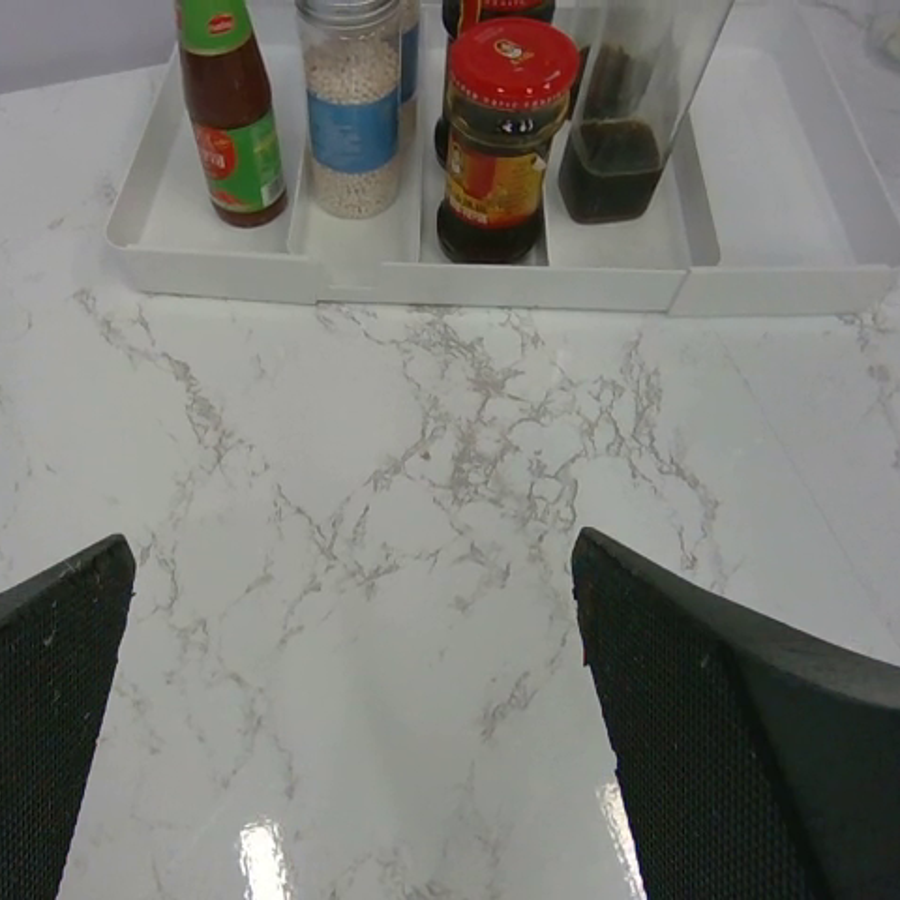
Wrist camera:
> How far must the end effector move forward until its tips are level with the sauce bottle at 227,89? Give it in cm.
about 34.6 cm
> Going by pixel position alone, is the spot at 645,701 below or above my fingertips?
below
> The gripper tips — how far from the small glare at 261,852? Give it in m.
about 0.253 m
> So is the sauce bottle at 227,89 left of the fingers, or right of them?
left
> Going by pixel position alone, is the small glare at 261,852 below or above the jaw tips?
below
